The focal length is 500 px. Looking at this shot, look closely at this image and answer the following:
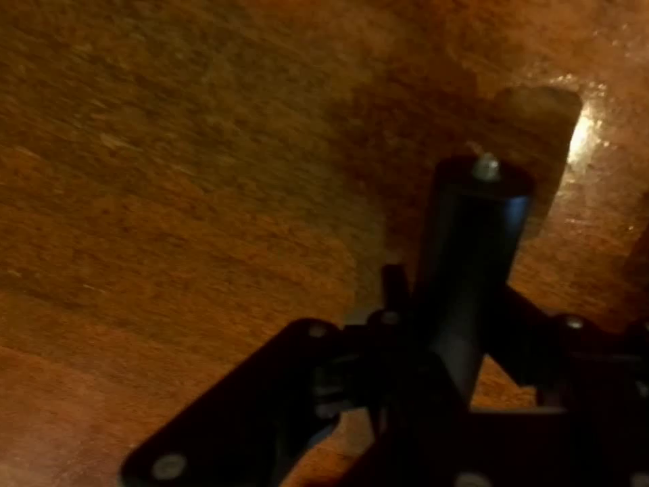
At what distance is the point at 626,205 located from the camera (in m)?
0.17

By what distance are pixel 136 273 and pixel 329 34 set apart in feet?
0.41

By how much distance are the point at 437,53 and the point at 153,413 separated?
216mm

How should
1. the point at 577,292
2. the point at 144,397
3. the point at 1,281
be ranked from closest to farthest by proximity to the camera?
the point at 577,292
the point at 1,281
the point at 144,397

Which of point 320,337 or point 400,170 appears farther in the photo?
point 400,170

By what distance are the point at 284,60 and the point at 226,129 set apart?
0.105 feet

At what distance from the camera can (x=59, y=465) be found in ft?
0.95

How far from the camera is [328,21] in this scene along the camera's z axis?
6.03 inches

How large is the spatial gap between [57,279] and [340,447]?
0.506 feet

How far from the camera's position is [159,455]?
0.08 meters

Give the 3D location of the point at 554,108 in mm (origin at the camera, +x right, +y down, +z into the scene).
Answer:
(74, -43, 156)

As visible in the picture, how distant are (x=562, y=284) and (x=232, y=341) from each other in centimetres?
14.0

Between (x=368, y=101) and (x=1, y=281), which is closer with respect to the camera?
(x=368, y=101)

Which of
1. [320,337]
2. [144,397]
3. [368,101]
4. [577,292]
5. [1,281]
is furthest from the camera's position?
[144,397]

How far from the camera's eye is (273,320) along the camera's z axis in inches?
8.46

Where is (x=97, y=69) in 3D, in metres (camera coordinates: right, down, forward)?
(-0.076, -0.059, 0.171)

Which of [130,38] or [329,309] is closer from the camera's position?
[130,38]

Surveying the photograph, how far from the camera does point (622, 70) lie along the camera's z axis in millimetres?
147

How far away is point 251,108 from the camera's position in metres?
0.17

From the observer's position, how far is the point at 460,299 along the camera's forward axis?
0.467 feet

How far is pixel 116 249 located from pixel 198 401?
129mm

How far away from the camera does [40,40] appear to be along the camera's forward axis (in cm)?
16.9

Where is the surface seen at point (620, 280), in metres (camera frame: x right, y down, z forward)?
(0.111, 0.014, 0.182)
